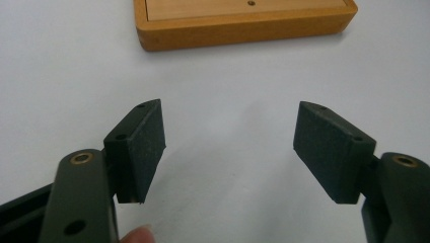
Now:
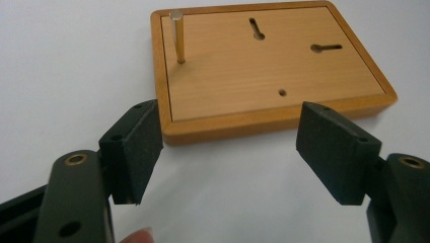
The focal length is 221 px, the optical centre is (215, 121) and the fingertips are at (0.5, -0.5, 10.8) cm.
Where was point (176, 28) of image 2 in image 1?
out of view
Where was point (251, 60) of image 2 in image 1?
out of view
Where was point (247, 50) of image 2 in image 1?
out of view
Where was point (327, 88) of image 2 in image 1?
[293, 1]
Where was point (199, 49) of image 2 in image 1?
out of view
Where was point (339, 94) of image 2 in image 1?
[303, 5]
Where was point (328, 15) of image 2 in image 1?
out of view
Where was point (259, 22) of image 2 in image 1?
out of view
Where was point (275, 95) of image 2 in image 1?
[244, 4]
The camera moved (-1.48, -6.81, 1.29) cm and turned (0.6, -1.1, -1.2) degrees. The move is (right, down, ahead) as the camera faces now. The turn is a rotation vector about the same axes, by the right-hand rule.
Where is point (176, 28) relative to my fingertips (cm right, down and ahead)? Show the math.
In image 1: out of view, so can't triangulate
Estimated depth ≈ 13.9 cm
Right of the camera = (x - centre x) * depth / focal length = (176 - 215) * 13.9 / 221 = -2.5 cm
Down from the camera = (y - centre y) * depth / focal length = (28 - 121) * 13.9 / 221 = -5.8 cm
From the fingertips = (right, down, depth) - fingertips = (-2.5, -5.8, 13.9) - (0.5, -0.5, 10.8) = (-3.0, -5.3, 3.1) cm
Is that point where the fingertips would close? no
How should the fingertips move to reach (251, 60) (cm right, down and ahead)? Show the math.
In image 1: out of view, so can't triangulate
Estimated depth ≈ 16.7 cm
Right of the camera = (x - centre x) * depth / focal length = (251 - 215) * 16.7 / 221 = 2.7 cm
Down from the camera = (y - centre y) * depth / focal length = (60 - 121) * 16.7 / 221 = -4.6 cm
From the fingertips = (right, down, depth) - fingertips = (2.7, -4.6, 16.7) - (0.5, -0.5, 10.8) = (2.2, -4.1, 5.9) cm
Is that point where the fingertips would close? no
